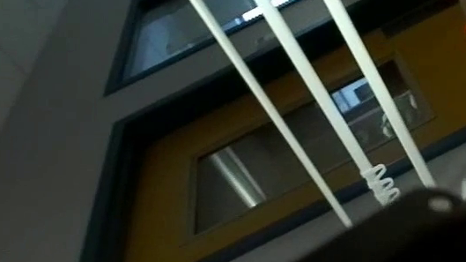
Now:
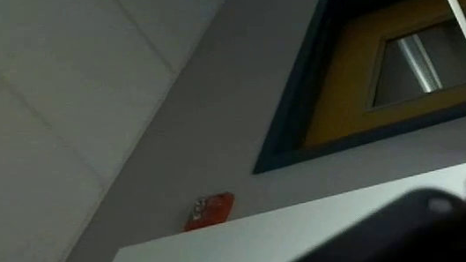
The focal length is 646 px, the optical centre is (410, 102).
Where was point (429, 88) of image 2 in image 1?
[253, 202]
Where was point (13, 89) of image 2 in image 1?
out of view
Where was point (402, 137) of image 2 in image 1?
[233, 258]
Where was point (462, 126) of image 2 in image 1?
[297, 239]
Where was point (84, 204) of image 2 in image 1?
out of view
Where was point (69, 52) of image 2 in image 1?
out of view
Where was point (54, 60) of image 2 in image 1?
out of view
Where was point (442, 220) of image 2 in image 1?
on the gripper
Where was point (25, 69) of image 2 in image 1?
out of view
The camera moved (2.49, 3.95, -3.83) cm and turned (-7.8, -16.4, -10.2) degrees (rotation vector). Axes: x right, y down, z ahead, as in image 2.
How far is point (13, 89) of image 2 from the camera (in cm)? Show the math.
In image 1: out of view, so can't triangulate
Estimated depth ≈ 251.4 cm
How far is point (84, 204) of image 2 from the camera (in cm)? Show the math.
In image 1: out of view, so can't triangulate
Estimated depth ≈ 273.8 cm
